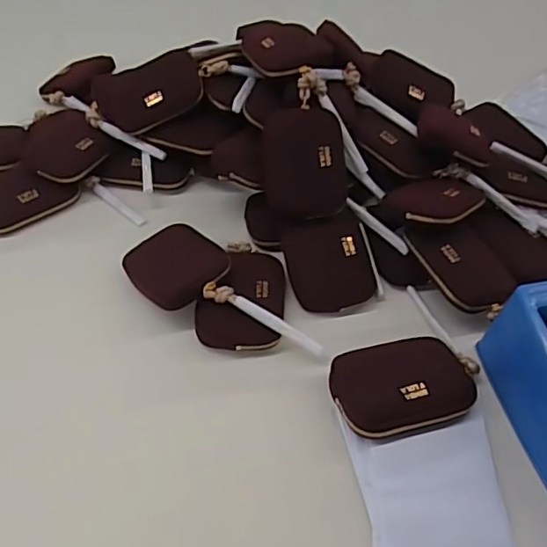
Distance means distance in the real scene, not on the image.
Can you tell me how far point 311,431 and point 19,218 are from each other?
16.38 inches

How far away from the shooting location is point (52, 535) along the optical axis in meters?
0.436

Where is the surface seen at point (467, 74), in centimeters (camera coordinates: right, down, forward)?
(49.9, -51.3, 141.8)

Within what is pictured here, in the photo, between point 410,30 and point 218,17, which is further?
point 410,30

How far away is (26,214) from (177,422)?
0.330 meters

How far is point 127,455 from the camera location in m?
0.458

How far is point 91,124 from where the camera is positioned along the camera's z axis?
2.234 ft

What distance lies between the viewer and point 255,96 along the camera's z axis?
0.629 meters

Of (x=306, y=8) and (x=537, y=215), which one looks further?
(x=306, y=8)

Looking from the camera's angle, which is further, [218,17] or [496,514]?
[218,17]

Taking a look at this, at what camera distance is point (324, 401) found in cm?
47.9

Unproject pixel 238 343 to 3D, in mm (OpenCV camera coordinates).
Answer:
(-32, 65, 512)

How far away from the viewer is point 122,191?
67.6cm

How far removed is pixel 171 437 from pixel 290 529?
0.401ft

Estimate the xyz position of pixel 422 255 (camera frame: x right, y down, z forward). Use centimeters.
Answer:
(14.8, -1.8, 54.7)

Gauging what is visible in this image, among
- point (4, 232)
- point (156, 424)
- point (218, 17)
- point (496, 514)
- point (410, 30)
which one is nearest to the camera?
point (496, 514)

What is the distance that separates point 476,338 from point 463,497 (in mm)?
154

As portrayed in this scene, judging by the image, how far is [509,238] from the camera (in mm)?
601

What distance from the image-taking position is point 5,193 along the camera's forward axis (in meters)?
0.640

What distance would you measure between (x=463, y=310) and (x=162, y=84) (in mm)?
432

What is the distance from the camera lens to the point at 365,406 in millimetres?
453

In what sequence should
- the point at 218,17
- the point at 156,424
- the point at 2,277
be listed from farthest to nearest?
the point at 218,17
the point at 2,277
the point at 156,424

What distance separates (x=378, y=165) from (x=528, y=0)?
0.933m
